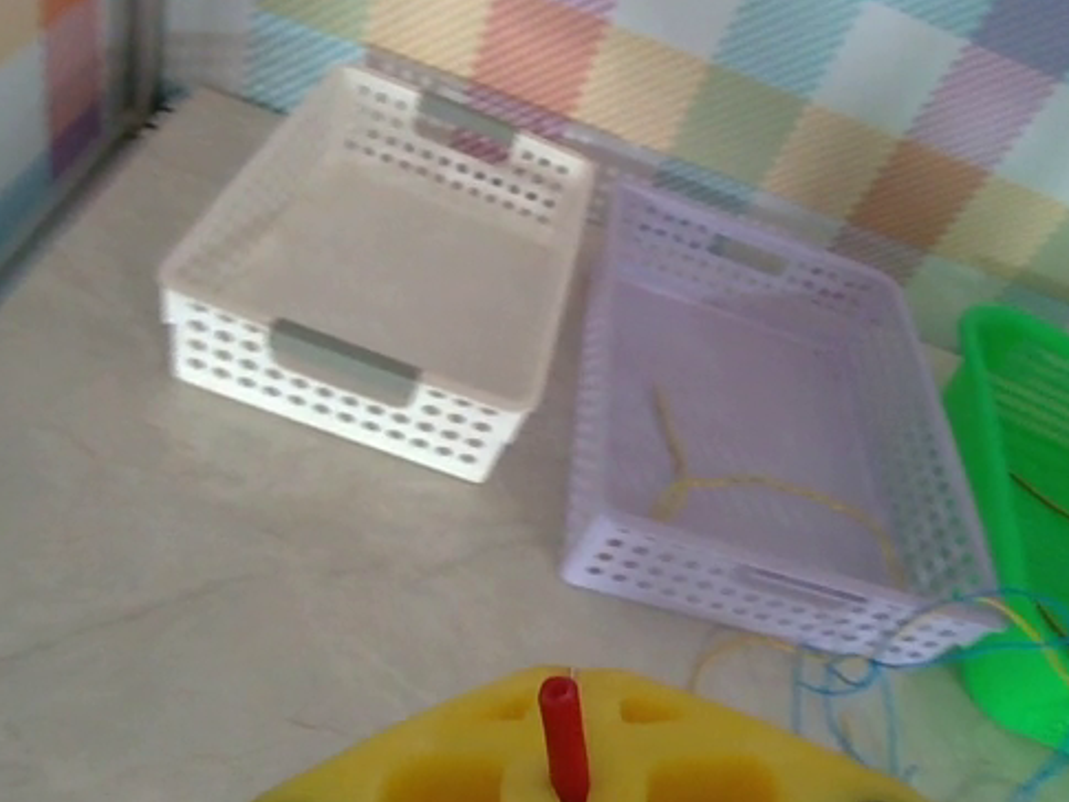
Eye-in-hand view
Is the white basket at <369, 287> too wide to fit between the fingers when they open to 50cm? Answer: no
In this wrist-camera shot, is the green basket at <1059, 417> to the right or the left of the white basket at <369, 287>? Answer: right
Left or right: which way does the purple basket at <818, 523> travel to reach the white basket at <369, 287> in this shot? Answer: left
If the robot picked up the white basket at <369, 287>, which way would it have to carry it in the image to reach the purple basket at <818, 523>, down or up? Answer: down
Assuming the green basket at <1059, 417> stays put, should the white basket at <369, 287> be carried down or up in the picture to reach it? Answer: down
